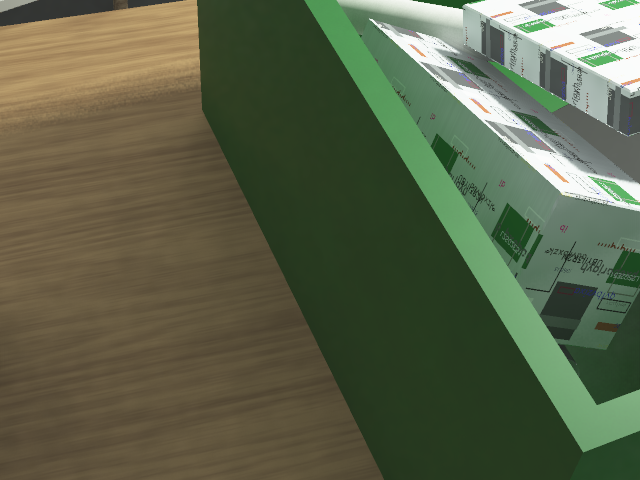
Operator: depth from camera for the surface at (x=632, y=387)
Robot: roughly 0.64m
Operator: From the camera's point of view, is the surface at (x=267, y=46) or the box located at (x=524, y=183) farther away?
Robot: the surface at (x=267, y=46)
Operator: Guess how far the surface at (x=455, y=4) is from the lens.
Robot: roughly 0.77m
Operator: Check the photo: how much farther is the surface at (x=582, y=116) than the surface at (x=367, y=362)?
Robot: roughly 0.17m
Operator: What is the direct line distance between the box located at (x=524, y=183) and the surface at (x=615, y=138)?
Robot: roughly 0.28m
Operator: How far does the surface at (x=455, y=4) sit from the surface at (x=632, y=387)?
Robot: roughly 0.29m
